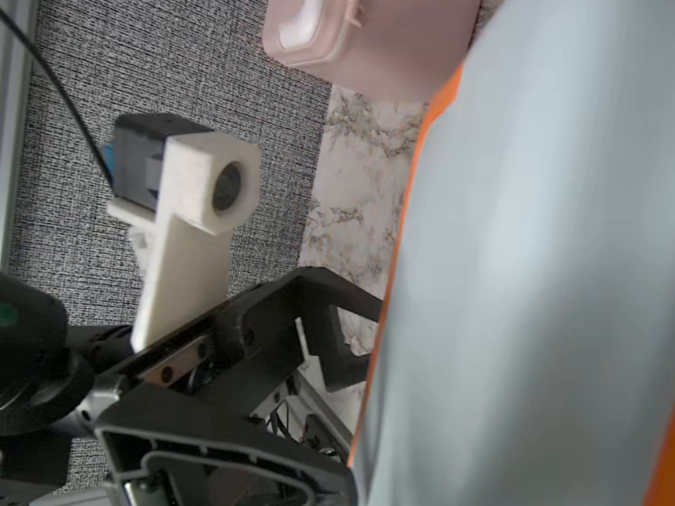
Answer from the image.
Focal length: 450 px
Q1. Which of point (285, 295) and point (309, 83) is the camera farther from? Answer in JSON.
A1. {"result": "point (309, 83)"}

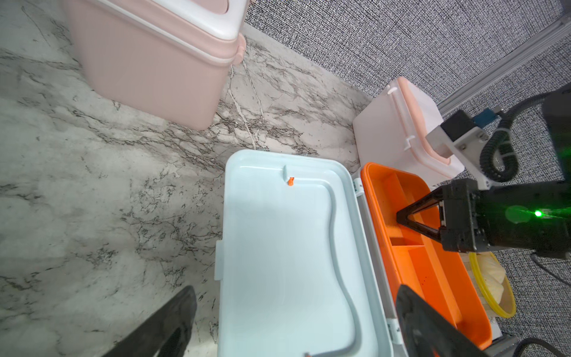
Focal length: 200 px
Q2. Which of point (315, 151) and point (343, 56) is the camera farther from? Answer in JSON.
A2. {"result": "point (343, 56)"}

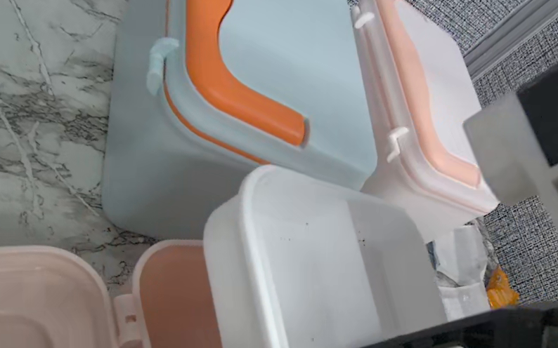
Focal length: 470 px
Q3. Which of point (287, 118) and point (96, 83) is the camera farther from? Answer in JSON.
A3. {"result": "point (96, 83)"}

